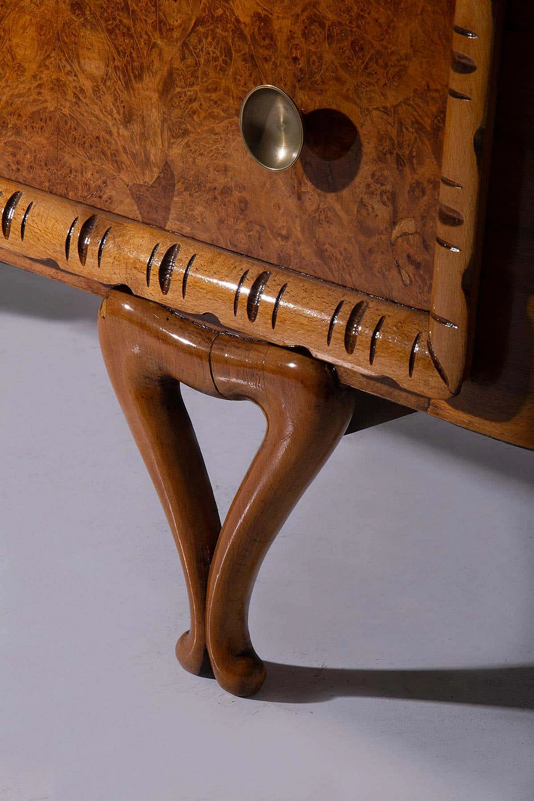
The physical width of the leg foot at pixel (185, 477) comes out to 0.105 meters.
To grasp the round brass knob at pixel (271, 127), the gripper must open about 0.038 meters.
The overall length of the leg foot at pixel (185, 477) works out to 0.197 meters.
The true length of the dark carved groove at pixel (437, 363), not its pixel size, is 0.023 meters.
The depth of the round brass knob at pixel (271, 127) is 0.605 meters.
